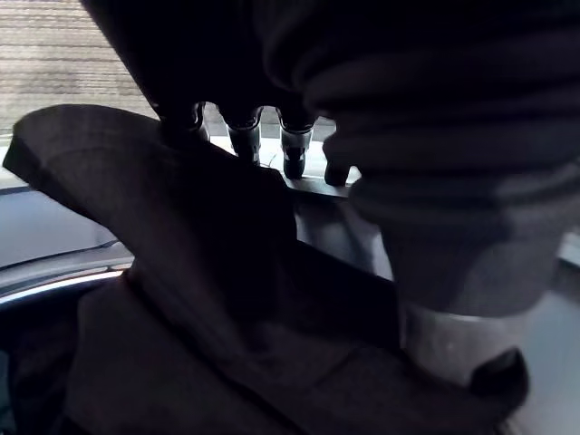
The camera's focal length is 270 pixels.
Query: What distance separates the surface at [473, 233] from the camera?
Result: 62 mm or so.
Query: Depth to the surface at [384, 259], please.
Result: 117 mm, roughly.
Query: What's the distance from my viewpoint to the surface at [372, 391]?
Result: Its depth is about 77 mm.
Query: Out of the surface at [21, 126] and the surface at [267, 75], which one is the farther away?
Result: The surface at [21, 126].
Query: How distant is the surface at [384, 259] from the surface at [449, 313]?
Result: ~45 mm
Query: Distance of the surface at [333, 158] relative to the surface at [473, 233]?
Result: Roughly 36 mm.
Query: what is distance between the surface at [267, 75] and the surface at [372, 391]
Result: My estimate is 92 mm.
